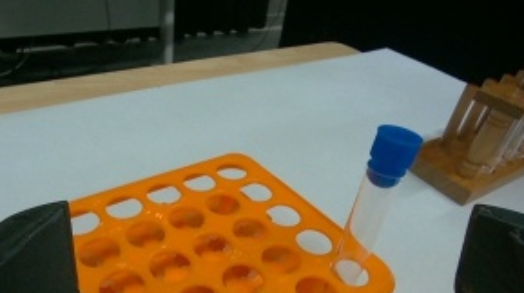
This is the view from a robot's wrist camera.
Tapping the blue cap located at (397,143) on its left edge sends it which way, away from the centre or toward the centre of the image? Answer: away from the centre
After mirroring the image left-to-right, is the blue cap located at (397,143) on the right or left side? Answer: left
